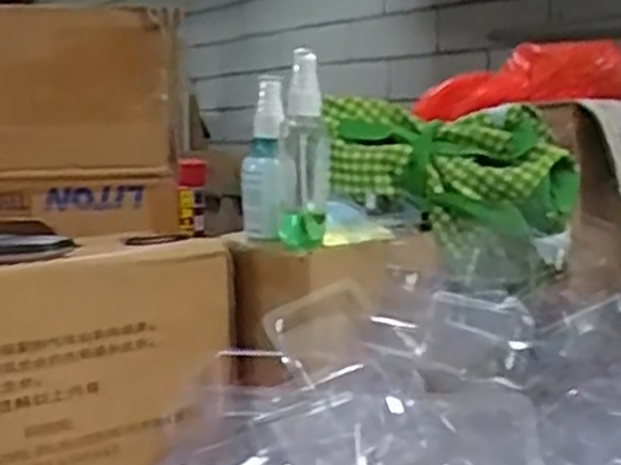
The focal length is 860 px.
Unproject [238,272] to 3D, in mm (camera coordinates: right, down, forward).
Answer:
(-52, 29, 613)

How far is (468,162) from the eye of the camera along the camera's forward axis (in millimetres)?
670

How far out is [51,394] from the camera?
21.26 inches

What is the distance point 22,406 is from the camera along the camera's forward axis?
20.88 inches

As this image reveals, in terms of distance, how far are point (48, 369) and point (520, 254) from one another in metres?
0.338

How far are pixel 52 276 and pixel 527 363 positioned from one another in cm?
31.5

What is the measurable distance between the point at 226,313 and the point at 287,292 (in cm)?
5.4

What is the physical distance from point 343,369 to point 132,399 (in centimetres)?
14.8

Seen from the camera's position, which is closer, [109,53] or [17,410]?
[17,410]

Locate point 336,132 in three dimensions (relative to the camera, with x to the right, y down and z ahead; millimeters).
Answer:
(23, -86, 733)

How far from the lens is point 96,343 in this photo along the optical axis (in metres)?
0.554

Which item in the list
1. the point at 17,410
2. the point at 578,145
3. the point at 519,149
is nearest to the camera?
the point at 17,410

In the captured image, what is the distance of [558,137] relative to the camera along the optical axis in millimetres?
746

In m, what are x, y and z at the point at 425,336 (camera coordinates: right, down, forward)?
(0.076, 0.069, 0.568)

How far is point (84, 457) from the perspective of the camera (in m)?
0.555

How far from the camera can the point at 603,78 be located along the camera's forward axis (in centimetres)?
80.7

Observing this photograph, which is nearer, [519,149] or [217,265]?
[217,265]

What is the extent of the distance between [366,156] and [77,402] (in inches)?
11.74

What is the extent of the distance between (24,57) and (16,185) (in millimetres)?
116

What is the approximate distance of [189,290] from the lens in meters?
0.589

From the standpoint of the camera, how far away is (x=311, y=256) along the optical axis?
0.582m

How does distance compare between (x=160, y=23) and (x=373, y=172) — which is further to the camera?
(x=160, y=23)

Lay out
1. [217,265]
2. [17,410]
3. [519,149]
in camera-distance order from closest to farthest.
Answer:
1. [17,410]
2. [217,265]
3. [519,149]
